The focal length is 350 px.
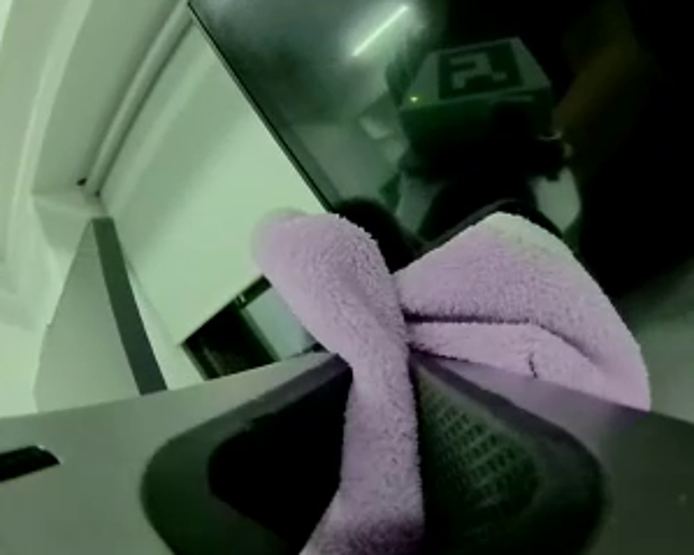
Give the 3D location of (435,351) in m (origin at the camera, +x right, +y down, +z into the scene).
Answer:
(0.026, 0.023, 0.107)

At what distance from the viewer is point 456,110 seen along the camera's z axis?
0.092 m

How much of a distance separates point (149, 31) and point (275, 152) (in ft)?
1.540

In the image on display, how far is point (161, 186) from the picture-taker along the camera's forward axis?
0.878 metres

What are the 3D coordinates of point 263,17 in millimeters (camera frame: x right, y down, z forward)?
(-34, -93, 105)

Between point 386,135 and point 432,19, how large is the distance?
39 millimetres

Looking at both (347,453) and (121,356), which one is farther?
(121,356)

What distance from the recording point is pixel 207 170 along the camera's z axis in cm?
76.5

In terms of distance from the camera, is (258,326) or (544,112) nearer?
(544,112)

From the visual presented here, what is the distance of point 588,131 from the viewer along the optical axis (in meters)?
0.078

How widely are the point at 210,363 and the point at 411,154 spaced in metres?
1.168

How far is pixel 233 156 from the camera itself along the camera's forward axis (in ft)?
2.339

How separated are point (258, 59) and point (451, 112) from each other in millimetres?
76

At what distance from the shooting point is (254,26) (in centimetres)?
10.8

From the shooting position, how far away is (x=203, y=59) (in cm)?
66.9

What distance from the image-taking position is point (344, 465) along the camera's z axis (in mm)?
111

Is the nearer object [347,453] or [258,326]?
[347,453]
